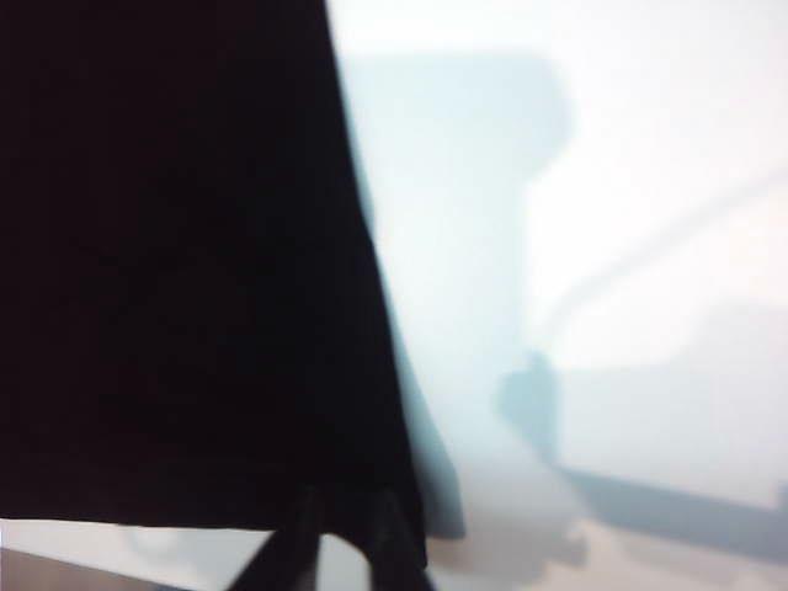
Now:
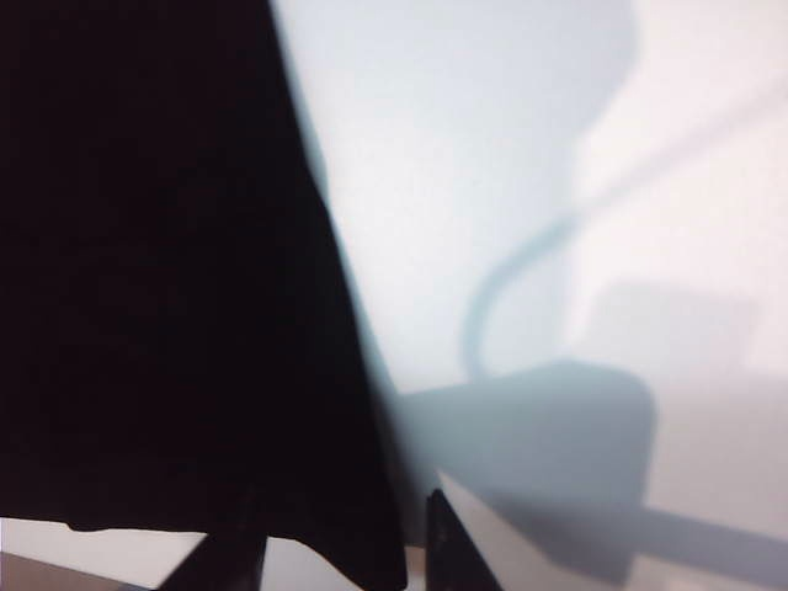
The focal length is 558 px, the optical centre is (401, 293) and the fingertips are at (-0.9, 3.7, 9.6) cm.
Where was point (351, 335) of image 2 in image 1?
[388, 347]
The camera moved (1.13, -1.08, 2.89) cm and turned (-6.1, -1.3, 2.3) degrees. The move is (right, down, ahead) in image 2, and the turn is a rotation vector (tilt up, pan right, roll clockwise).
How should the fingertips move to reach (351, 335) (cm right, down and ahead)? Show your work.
In image 1: (388, 347)
Lens distortion: small
Without the rotation = (388, 347) rotated by (6.1, 1.3, -2.3) degrees = (402, 288)
Shift in x = 402 - 351 = 51 px
Pixels from centre = 402 - 401 = 1 px
Depth = (focal length · move right - pixels from centre · move ahead) / shift = (558 · 1.13 - 1 · 2.89) / 51 = (630.54 - 2.89) / 51 = 627.65 / 51 = 12.3 cm
Right of the camera = (x - centre x) · depth / focal length = (351 - 401) · 12.3 / 558 = -1.1 cm
Down from the camera = (y - centre y) · depth / focal length = (335 - 293) · 12.3 / 558 = 0.9 cm
From the fingertips = (right, down, depth) - fingertips = (-1.1, 0.9, 12.3) - (-0.9, 3.7, 9.6) = (-0.2, -2.8, 2.7) cm
Would closing now pinch that exact spot? no
